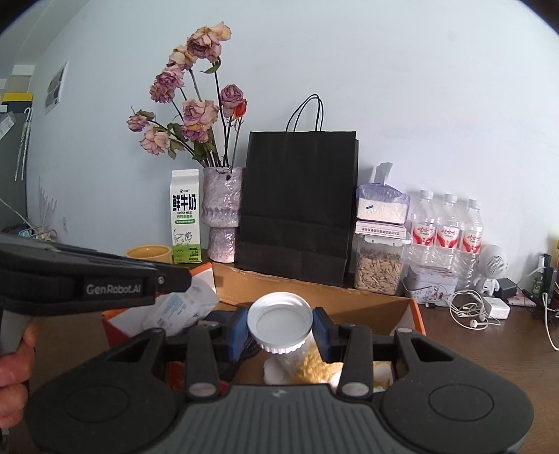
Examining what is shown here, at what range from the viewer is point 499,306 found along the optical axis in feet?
1.257

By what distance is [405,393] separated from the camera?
0.050 m

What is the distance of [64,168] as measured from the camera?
1099mm

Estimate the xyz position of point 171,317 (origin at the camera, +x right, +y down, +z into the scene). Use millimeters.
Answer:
(-121, 73, 265)

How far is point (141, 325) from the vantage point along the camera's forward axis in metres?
0.280

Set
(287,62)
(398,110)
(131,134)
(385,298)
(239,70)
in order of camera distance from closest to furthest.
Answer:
(385,298) → (398,110) → (287,62) → (239,70) → (131,134)

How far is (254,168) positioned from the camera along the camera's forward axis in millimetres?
570

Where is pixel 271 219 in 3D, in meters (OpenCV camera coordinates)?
(-0.020, -0.073, 0.579)

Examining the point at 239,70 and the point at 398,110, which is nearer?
the point at 398,110

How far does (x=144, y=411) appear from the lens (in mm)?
43

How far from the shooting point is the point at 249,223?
0.601 metres

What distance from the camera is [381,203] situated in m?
0.461

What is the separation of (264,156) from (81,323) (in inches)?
19.66

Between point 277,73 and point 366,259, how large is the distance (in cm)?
54.0

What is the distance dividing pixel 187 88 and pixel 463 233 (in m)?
0.891

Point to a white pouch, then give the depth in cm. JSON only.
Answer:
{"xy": [182, 307], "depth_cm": 26.4}

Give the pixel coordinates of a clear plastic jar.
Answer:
[280, 323]

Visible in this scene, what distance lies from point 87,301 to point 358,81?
2.245 ft

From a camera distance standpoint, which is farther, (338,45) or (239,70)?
(239,70)
